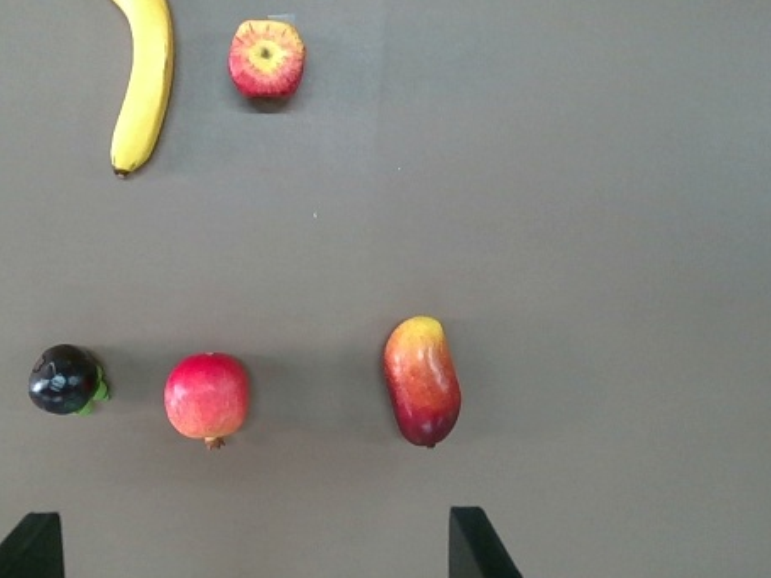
1. If I drag the apple straight toward the banana, which way does it move in the image, right or left?
Left.
2. Were the wrist camera rolled upside down about its lens axis, would the apple show up to the left or right of the banana?
Left.
